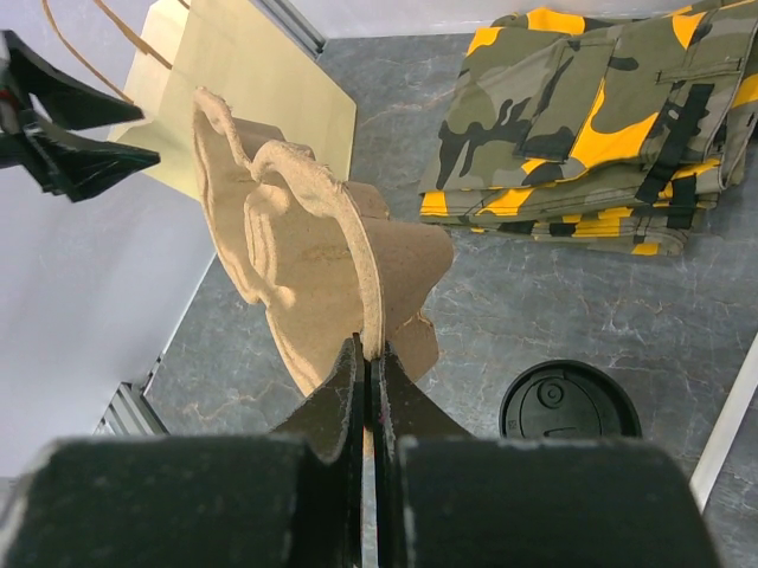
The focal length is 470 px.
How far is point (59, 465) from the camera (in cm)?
3.3
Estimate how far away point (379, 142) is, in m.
0.643
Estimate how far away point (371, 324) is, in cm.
12.8
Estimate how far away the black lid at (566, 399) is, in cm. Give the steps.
Real span: about 7.8 cm
Edges: (503, 399), (630, 399)
Span in pixels = 630 - 503 = 127 px
Distance = focal length * real span / span in pixels = 470 * 7.8 / 127 = 28.9 cm
